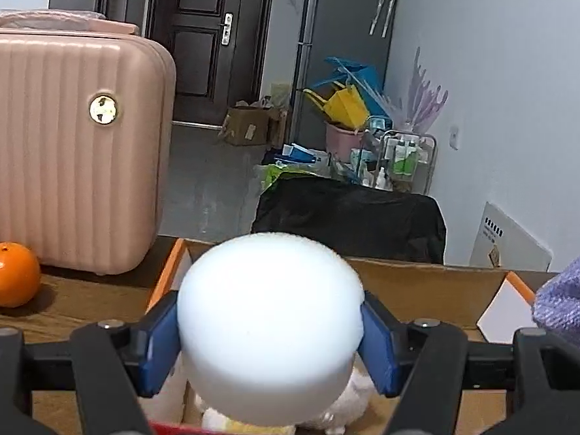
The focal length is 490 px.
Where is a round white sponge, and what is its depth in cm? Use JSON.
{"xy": [272, 321], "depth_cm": 12.2}
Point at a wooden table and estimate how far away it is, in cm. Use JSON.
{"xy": [66, 308], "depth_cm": 40.8}
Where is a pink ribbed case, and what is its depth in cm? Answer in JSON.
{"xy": [27, 145], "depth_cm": 40.9}
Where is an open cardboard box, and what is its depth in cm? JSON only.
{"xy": [432, 289], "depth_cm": 44.5}
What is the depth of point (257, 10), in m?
4.408
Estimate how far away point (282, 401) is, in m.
0.119
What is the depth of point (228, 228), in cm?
265.2
